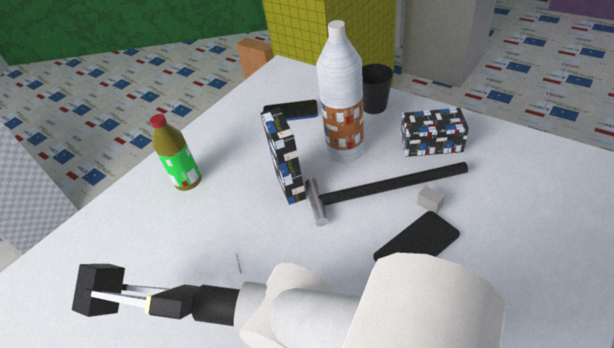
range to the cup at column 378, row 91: 958 mm
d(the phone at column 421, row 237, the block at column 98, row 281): 546 mm
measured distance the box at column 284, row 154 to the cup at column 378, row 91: 339 mm
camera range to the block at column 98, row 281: 591 mm
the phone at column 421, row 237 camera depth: 748 mm
